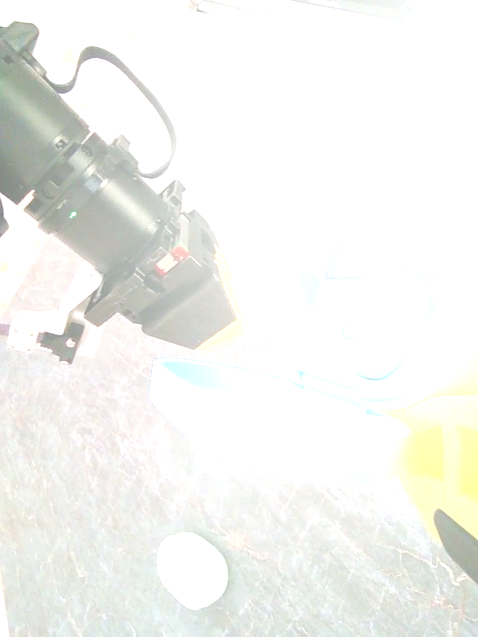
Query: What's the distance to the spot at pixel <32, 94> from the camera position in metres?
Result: 0.175
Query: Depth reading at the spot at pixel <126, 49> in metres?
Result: 0.585
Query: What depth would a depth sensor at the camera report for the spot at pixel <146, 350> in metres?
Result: 0.419
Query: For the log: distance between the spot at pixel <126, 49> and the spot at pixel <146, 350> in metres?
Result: 0.479
